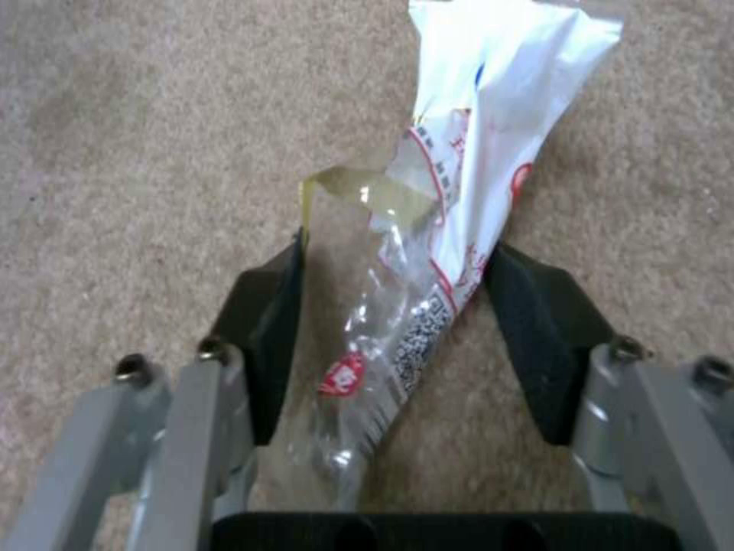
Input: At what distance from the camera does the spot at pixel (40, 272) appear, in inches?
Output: Estimated at 6.0 inches.
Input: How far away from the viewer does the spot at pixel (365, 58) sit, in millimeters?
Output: 168 millimeters, roughly.
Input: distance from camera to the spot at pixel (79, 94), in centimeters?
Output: Estimated at 17.6 centimeters.
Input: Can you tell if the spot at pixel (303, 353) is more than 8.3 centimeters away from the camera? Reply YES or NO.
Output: YES
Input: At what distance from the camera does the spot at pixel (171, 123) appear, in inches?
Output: Somewhere near 6.6 inches.
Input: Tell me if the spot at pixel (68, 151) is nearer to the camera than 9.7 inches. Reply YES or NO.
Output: YES
